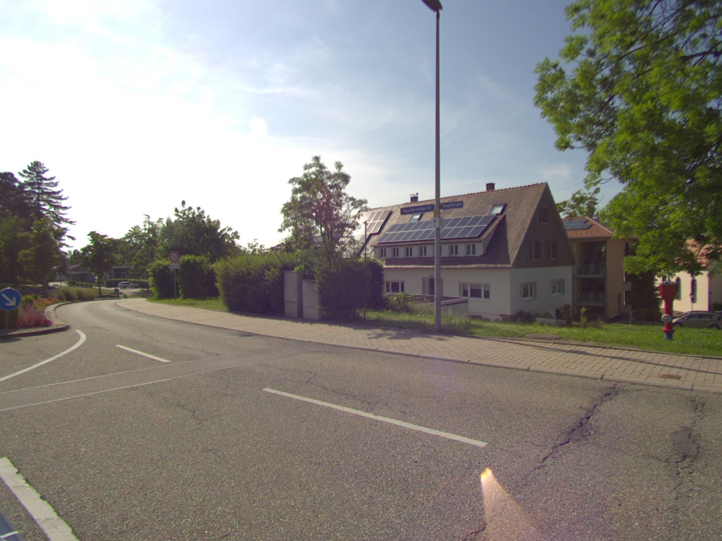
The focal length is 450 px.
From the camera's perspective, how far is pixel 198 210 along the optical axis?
41.5 metres

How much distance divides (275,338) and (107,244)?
62705 millimetres

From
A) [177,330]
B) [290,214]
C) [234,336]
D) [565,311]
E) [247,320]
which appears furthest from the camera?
[565,311]

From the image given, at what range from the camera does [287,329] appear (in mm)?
12354

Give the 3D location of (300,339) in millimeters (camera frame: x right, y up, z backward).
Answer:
(-1469, -1603, -10744)

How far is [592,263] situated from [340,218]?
4707 centimetres

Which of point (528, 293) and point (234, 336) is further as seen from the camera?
point (528, 293)

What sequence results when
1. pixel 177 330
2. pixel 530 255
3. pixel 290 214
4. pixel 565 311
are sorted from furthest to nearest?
pixel 565 311
pixel 530 255
pixel 290 214
pixel 177 330

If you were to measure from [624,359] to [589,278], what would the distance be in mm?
55839

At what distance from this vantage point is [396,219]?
46203mm

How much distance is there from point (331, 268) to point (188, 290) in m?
19.4

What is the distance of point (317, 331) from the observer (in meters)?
11.6

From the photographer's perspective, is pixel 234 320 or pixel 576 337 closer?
pixel 576 337

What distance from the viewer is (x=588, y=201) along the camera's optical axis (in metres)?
76.1

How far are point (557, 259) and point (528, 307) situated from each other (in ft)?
19.4

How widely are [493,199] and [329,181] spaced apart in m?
26.5

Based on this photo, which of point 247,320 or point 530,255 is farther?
point 530,255

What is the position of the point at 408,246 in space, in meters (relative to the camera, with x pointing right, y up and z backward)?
(4.17, 2.11, -40.75)

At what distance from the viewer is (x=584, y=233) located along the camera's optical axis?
53356mm

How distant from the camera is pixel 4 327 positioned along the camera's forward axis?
1200cm

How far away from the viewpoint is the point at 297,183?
15240mm

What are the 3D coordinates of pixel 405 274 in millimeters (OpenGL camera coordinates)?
(3926, -351, -40767)

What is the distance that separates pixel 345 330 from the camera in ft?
38.0
